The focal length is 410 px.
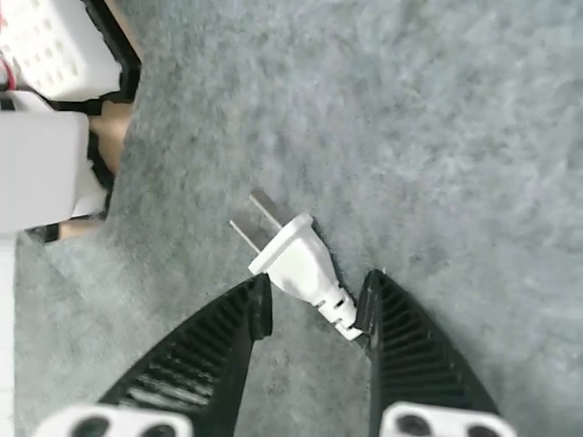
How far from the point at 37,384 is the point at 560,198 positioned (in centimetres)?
30.0

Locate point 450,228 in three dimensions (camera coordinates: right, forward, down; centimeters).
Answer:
(3.9, 10.7, 0.3)

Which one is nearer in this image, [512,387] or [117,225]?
[512,387]

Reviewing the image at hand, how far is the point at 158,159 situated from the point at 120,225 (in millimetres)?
41

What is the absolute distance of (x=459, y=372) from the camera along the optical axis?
0.087 metres

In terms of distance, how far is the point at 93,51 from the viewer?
0.148 metres

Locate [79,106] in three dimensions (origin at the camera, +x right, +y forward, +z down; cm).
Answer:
(-9.0, 17.0, -4.7)

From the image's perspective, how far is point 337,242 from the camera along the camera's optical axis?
125 mm

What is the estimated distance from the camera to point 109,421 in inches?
2.84

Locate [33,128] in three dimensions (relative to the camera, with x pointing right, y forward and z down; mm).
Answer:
(-85, 132, -29)

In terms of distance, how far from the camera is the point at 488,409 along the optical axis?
0.080 m

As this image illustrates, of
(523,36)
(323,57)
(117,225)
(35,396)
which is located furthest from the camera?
(35,396)

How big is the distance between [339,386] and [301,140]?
3.23 inches

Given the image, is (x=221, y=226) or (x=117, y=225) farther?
(x=117, y=225)

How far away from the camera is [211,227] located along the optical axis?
15.0 centimetres

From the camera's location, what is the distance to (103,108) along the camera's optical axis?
16.8 cm

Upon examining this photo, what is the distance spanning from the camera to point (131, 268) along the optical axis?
7.10 inches

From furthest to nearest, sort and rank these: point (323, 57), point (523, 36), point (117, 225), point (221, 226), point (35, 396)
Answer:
point (35, 396)
point (117, 225)
point (221, 226)
point (323, 57)
point (523, 36)

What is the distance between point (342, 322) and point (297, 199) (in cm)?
4.0

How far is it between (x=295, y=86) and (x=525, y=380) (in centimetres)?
10.1

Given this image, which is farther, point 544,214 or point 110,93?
point 110,93

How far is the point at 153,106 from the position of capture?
14.9 cm

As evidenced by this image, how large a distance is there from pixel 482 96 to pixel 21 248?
0.241m
